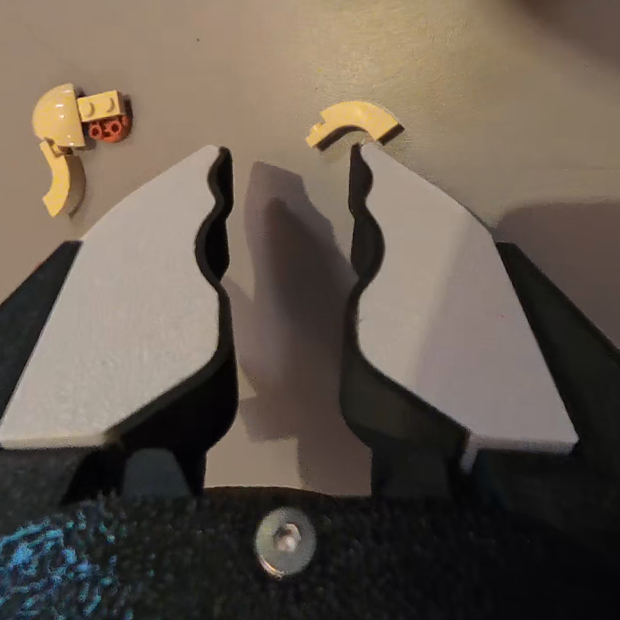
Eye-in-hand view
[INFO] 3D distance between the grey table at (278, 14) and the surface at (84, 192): 3.7in.
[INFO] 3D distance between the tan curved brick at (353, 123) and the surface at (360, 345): 3.4in.
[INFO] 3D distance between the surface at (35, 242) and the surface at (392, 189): 5.7in.
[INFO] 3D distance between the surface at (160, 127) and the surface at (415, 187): 3.8in.
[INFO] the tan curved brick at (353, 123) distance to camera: 5.5in.
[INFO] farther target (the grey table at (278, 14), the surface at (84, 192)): The surface at (84, 192).
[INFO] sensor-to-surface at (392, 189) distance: 4.1in.
